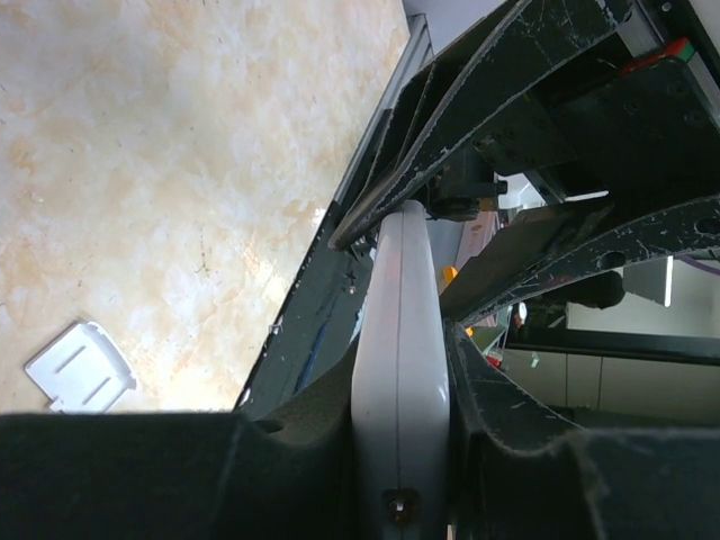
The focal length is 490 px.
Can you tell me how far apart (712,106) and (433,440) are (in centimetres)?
12.6

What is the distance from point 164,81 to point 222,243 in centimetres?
10.7

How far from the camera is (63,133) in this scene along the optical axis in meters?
0.246

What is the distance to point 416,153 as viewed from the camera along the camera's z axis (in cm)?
15.9

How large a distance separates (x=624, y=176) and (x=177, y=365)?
27.2cm

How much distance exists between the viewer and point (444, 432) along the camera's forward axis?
0.263ft

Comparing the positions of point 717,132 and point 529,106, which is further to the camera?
point 529,106

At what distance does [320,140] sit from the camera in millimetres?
461

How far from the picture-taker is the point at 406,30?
65.1cm

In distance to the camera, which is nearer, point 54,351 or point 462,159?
point 54,351

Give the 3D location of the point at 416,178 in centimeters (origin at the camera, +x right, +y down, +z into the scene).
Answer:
(2.0, -3.1, 16.3)

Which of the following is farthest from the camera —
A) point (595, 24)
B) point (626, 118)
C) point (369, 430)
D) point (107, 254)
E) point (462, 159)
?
point (462, 159)

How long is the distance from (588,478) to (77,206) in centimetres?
27.2

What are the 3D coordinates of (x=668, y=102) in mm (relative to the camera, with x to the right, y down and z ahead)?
(91, -49, 133)

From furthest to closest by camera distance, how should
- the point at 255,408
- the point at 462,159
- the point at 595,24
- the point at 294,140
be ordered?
the point at 462,159 → the point at 294,140 → the point at 255,408 → the point at 595,24

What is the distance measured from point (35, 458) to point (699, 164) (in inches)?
6.78

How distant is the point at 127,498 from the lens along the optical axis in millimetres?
39

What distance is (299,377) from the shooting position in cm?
43.6

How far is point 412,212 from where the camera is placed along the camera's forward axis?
0.546 feet

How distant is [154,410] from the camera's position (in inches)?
11.83

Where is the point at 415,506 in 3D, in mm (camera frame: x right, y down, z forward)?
(10, 43, 88)

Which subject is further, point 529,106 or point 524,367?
point 524,367

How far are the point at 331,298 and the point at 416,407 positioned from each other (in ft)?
1.331
